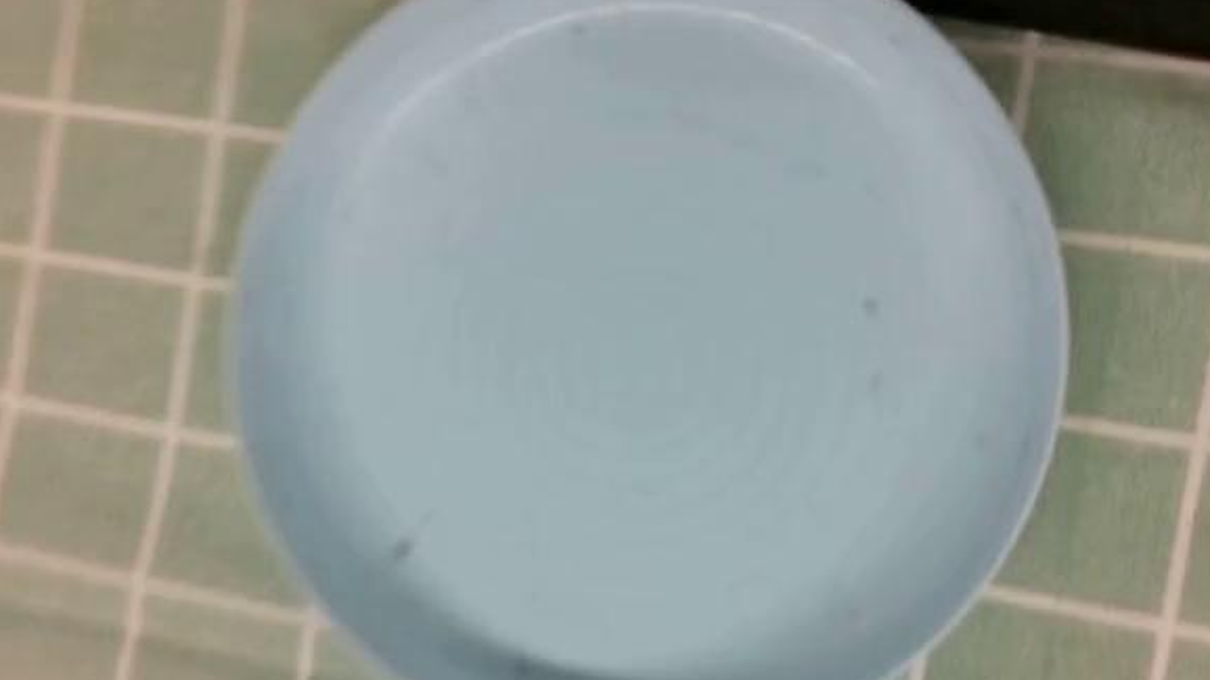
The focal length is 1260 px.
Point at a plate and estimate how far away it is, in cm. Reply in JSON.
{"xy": [652, 325], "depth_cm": 32.2}
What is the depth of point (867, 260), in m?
0.310
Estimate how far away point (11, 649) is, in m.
0.366
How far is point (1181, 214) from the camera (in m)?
0.296
